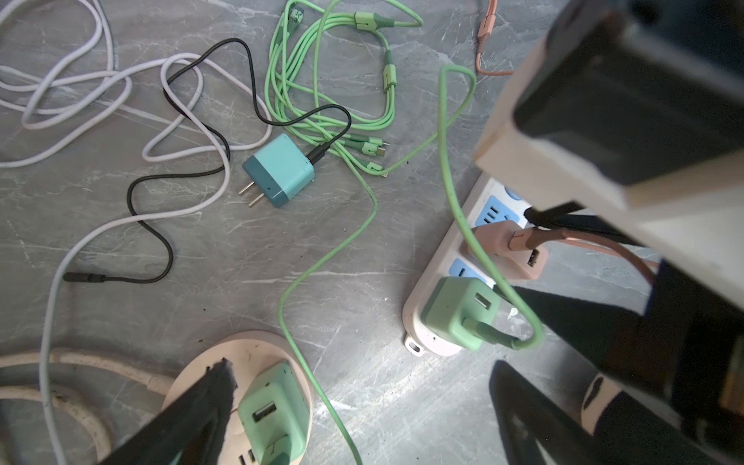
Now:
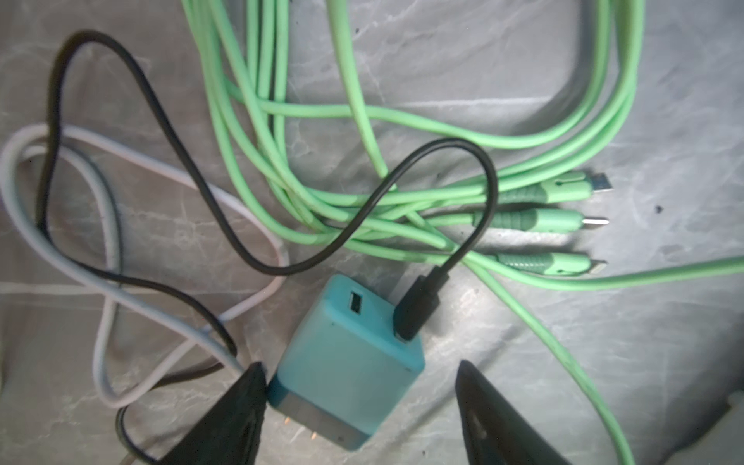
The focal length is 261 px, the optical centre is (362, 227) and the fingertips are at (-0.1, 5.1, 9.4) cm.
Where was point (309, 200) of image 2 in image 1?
[290, 105]
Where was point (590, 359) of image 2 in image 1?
[385, 218]
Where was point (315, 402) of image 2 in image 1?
[265, 168]
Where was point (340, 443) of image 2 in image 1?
[268, 191]
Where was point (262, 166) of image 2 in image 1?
[277, 92]
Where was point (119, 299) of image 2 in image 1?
[178, 125]
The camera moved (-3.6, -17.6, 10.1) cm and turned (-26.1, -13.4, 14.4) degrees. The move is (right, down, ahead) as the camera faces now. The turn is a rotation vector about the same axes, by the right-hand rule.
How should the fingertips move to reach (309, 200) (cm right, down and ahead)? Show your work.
Match in image 1: (290, 105)
Lens distortion: small, but non-square pixels can throw off triangulation
Depth ≈ 8.0 cm
Right of the camera = (x − centre x) × depth / focal length = (309 − 362) × 8.0 / 261 = -1.6 cm
Down from the camera = (y − centre y) × depth / focal length = (200 − 227) × 8.0 / 261 = -0.8 cm
Offset = (right, down, depth) − fingertips = (-1.6, -0.8, 8.0) − (-0.1, 5.1, 9.4) = (-1.5, -5.9, -1.4) cm
Between the fingers? no
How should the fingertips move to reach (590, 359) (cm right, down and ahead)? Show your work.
Match in image 1: (385, 218)
Lens distortion: small
Without the rotation = (385, 218) rotated by (26.1, 13.4, -14.4) degrees = (437, 69)
Shift in y = 69 − 359 = -290 px
Pixels from centre = 69 − 227 = -158 px
Depth = (focal length × move down − pixels from centre × move ahead) / shift = (261 × (-17.6) − (-158) × 10.1) / (-290) = (-4593.6 − (-1595.8)) / (-290) = -2997.8 / (-290) = 10.3 cm
Right of the camera ≈ 9.0 cm
Down from the camera ≈ 4.9 cm
Offset = (right, down, depth) − fingertips = (9.0, 4.9, 10.3) − (-0.1, 5.1, 9.4) = (9.1, -0.2, 0.9) cm
Between the fingers? no
